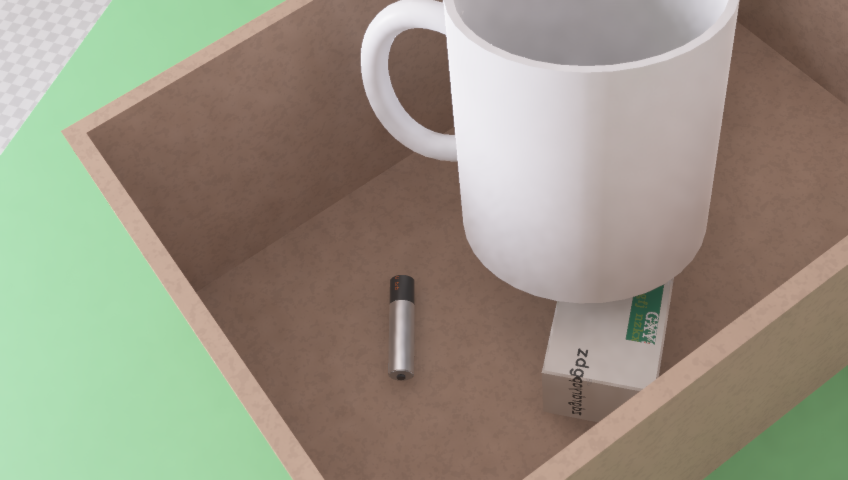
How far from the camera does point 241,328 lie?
443 mm

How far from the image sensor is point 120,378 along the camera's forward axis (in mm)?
441

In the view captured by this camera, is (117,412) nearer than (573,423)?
No

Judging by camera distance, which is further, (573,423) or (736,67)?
(736,67)

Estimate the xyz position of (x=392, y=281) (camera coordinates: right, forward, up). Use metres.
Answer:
(-0.013, 0.437, -0.017)

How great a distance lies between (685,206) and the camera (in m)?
0.35

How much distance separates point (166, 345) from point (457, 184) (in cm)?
14.6

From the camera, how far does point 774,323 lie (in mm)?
294

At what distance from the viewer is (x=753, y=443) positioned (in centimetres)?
39.5

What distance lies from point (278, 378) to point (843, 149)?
0.866ft

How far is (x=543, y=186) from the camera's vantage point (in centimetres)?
33.1

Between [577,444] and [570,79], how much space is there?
0.10m

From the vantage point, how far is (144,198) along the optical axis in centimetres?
39.5

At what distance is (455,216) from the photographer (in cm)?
46.1

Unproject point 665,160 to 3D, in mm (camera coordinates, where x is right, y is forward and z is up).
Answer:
(75, 325, 25)

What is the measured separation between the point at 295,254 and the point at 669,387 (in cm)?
21.8
